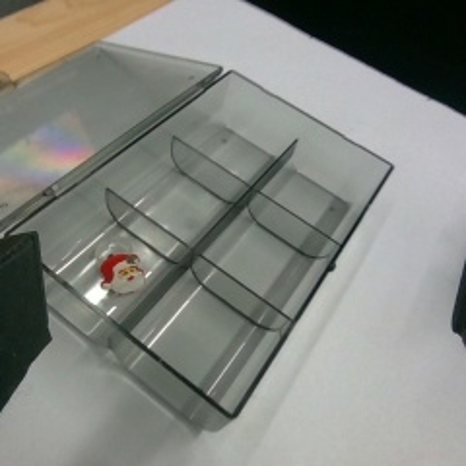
How far should the jaws open to grab the small Santa charm at column 123, row 274? Report lengths in m. No need to be exact.
Answer:
0.02 meters.
Given the small Santa charm at column 123, row 274 and the lid at column 10, row 152, return the one farther from the camera.
Answer:
The lid.
Estimate the real-world distance between the lid at column 10, row 152 and the small Santa charm at column 123, row 274. Report lengths in m. No need to be exact.
Answer:
0.12 meters.
